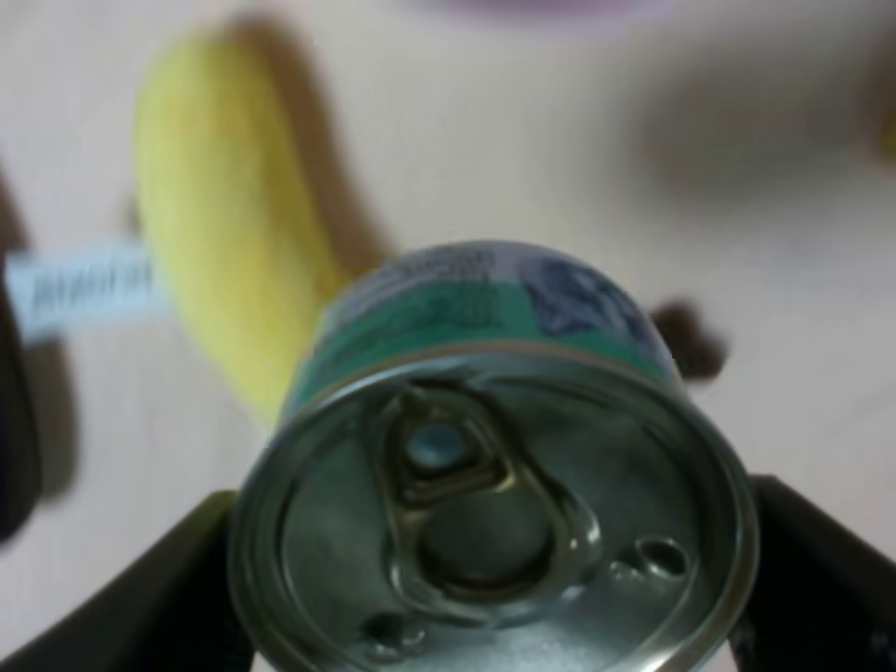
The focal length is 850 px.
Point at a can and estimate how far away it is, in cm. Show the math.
Pixel: (493, 486)
Endpoints: (262, 457), (735, 457)
Size in the image = 735 - 262 = 473 px
Physical size ≈ 5.1 cm
Depth = focal length · physical size / size in the image = 850 · 5.1 / 473 = 9.2 cm
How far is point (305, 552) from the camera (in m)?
0.10
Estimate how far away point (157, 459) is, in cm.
27.9
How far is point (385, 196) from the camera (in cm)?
24.4
